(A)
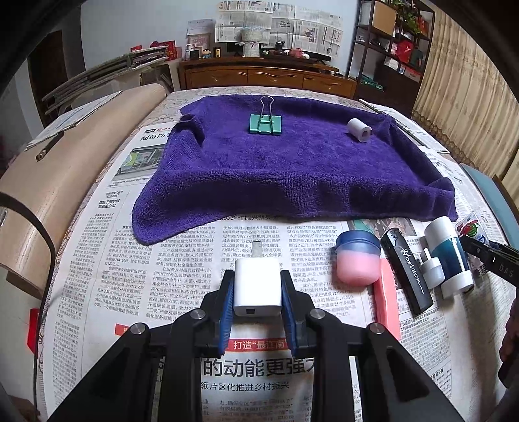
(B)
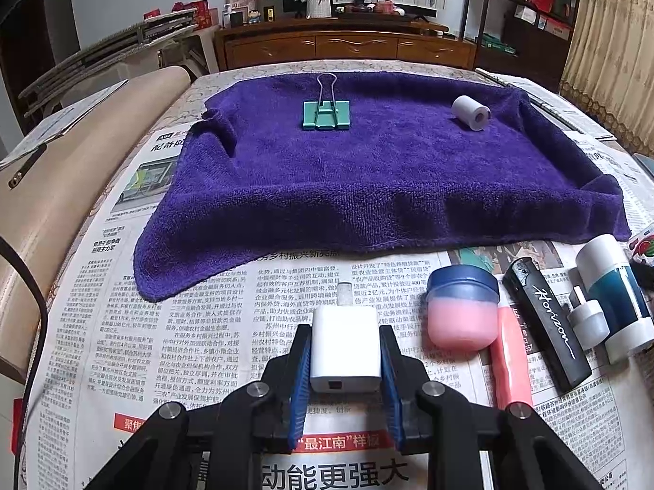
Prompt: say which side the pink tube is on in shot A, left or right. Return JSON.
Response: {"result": "right"}

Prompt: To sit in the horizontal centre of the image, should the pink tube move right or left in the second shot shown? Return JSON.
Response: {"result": "left"}

